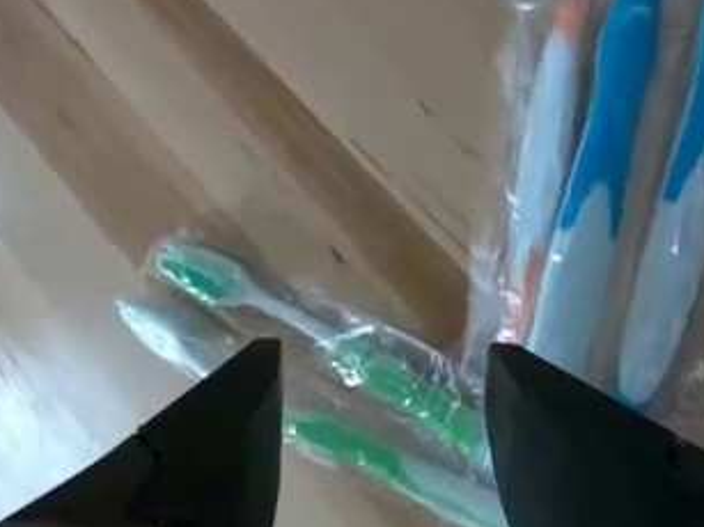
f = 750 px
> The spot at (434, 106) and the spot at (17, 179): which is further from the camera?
The spot at (17, 179)
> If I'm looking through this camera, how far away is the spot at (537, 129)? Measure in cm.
Around 18.4 cm
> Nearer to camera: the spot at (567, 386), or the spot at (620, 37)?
The spot at (567, 386)
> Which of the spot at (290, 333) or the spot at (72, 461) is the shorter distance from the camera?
The spot at (290, 333)
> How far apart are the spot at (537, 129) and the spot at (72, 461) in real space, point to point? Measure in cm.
Around 21.9 cm
